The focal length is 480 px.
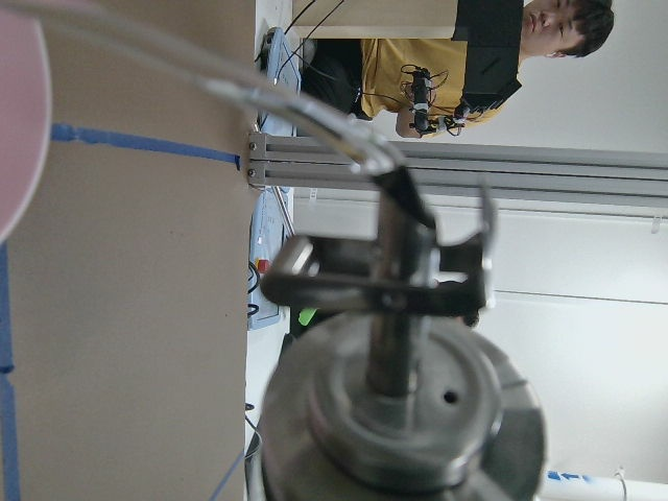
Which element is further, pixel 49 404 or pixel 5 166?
pixel 49 404

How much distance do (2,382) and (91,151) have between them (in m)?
0.147

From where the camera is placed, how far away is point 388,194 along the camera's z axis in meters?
0.140

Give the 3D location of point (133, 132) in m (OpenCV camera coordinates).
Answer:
(-0.151, -0.087, 0.359)

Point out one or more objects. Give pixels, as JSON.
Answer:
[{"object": "bottle cap", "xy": [402, 419]}]

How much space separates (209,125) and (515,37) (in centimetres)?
93.3

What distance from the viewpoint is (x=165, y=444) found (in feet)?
1.466

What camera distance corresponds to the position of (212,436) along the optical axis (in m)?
0.563

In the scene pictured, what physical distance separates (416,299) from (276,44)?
0.944 metres

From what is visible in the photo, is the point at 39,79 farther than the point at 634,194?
No

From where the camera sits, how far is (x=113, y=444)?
36.1 cm

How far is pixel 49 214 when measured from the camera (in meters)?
0.280

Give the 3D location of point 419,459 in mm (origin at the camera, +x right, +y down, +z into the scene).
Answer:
(26, 67, 152)

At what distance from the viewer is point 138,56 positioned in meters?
0.354

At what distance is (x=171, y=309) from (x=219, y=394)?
0.181 metres

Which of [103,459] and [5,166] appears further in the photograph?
[103,459]

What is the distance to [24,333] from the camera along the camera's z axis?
26.8cm

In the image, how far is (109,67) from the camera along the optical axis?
326 millimetres
